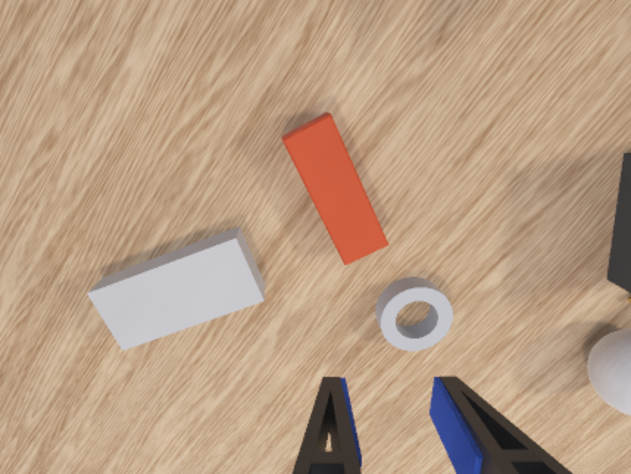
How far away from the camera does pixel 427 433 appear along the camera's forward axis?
0.379 meters

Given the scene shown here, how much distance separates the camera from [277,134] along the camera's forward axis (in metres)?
0.288

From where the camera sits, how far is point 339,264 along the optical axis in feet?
1.052

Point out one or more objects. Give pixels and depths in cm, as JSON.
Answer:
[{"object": "block", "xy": [336, 187], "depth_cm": 27.5}]

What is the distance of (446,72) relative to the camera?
0.935ft

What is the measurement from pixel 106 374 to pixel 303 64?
283mm

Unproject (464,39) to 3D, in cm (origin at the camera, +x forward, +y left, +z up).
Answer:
(28.0, -9.2, 12.2)

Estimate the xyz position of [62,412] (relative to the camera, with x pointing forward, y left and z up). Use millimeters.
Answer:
(344, 217, -151)

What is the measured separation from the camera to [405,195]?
12.13 inches

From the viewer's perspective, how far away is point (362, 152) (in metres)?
0.296

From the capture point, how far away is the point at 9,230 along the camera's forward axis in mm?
293

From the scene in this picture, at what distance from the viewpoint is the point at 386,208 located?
310 mm
